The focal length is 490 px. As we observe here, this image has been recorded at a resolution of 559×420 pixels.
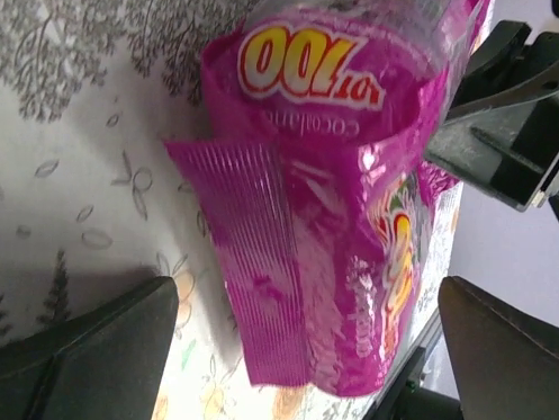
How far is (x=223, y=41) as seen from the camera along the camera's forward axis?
5.30 inches

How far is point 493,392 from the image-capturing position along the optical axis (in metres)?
0.102

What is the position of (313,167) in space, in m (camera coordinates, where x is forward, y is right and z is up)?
(0.118, 0.008, 0.010)

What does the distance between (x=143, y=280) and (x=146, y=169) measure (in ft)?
0.108

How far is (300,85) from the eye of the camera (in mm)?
119

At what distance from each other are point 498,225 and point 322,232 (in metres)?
0.675

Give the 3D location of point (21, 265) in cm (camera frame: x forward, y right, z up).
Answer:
(11.1, -5.7, -1.2)

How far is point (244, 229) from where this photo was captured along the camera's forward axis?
14.0 centimetres

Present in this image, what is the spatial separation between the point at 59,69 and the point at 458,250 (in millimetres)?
735

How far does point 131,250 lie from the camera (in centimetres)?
13.9

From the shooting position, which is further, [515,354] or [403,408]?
[403,408]

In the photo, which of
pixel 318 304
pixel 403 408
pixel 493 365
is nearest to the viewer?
pixel 493 365

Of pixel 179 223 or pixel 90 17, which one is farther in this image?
pixel 179 223

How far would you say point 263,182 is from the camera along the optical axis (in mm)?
127

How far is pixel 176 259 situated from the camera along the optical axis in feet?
0.512

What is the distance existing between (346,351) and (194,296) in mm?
55

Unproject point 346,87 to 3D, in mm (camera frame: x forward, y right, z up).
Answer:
(116, 16, 30)

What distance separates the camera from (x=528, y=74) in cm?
27.6

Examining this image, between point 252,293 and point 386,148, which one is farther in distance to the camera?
point 252,293

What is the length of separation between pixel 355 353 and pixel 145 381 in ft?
0.227

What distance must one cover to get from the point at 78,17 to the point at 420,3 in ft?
0.301

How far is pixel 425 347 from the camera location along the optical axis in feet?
2.058

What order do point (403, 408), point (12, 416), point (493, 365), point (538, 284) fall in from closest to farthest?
point (12, 416)
point (493, 365)
point (403, 408)
point (538, 284)
